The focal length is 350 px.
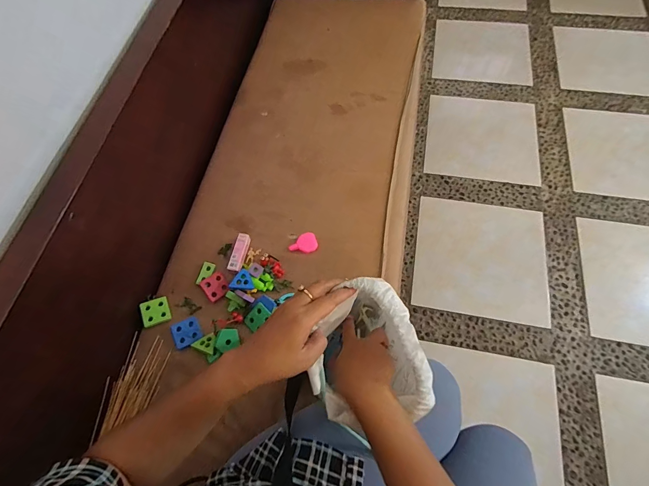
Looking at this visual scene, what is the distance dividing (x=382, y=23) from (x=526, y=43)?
33.89 inches

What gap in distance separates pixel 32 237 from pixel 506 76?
5.776 feet

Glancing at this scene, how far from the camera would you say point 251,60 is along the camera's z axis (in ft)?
3.468

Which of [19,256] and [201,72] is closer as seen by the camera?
[19,256]

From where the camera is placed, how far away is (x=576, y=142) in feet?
4.539

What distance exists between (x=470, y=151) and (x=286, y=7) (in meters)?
0.785

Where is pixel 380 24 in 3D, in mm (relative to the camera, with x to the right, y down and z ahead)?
(168, -664, 1080)

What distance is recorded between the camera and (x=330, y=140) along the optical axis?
902 mm

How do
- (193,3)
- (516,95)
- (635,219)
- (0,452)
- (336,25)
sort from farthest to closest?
(516,95)
(635,219)
(336,25)
(193,3)
(0,452)

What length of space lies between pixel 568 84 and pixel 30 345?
6.464 feet

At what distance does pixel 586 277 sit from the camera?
1157 mm

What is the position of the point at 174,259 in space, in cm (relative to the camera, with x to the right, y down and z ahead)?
(-33.9, 3.7, 77.1)

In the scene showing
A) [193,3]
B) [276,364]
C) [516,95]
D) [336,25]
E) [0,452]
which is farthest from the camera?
[516,95]

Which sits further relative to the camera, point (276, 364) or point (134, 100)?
point (134, 100)

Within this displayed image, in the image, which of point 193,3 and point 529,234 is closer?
point 193,3

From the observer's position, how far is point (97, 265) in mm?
612

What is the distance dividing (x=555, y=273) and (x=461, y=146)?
53.3 cm

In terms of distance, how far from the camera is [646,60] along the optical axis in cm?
148.1

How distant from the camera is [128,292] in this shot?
2.231 ft

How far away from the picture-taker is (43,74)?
1.907ft

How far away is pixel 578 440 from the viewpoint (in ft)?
3.006

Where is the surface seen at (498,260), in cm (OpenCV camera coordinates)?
(53.9, 5.4, 110.0)

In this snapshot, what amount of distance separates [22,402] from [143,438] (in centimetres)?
29.6
